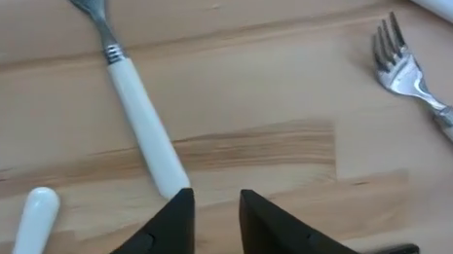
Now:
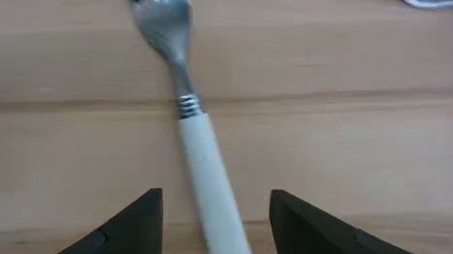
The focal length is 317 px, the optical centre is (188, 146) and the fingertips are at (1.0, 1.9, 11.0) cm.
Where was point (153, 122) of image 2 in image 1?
[88, 70]
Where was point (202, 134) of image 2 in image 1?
[127, 75]
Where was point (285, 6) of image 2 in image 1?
out of view
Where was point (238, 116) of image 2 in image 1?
[153, 57]
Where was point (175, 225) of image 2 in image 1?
[120, 150]
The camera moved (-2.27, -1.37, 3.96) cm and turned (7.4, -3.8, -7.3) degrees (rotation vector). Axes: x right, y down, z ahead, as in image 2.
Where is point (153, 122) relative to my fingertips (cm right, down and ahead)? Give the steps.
In image 1: (88, 70)
Lens distortion: small
Without the rotation = (88, 70) rotated by (-7.4, 3.8, 7.3) degrees = (120, 103)
Disparity in x = 120 - 153 = -33 px
Pixels from centre = 120 - 188 = -68 px
Depth = (focal length × move right - pixels from centre × move ahead) / disparity = (317 × (-2.27) - (-68) × 3.96) / (-33) = (-719.59 - (-269.28)) / (-33) = -450.31 / (-33) = 13.6 cm
Right of the camera = (x - centre x) × depth / focal length = (153 - 188) × 13.6 / 317 = -1.5 cm
Down from the camera = (y - centre y) × depth / focal length = (122 - 146) × 13.6 / 317 = -1.0 cm
From the fingertips = (right, down, depth) - fingertips = (-1.5, -1.0, 13.6) - (1.0, 1.9, 11.0) = (-2.5, -2.9, 2.6) cm
Would the fingertips close on that exact spot? no
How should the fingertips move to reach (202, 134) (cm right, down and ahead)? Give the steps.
In image 1: (127, 75)
Lens distortion: small
Without the rotation = (127, 75) rotated by (-7.4, 3.8, 7.3) degrees = (156, 112)
Disparity in x = 156 - 202 = -46 px
Pixels from centre = 156 - 188 = -32 px
Depth = (focal length × move right - pixels from centre × move ahead) / disparity = (317 × (-2.27) - (-32) × 3.96) / (-46) = (-719.59 - (-126.72)) / (-46) = -592.87 / (-46) = 12.9 cm
Right of the camera = (x - centre x) × depth / focal length = (202 - 188) × 12.9 / 317 = 0.6 cm
Down from the camera = (y - centre y) × depth / focal length = (134 - 146) × 12.9 / 317 = -0.5 cm
From the fingertips = (right, down, depth) - fingertips = (0.6, -0.5, 12.9) - (1.0, 1.9, 11.0) = (-0.4, -2.4, 1.9) cm
Would the fingertips close on that exact spot? no
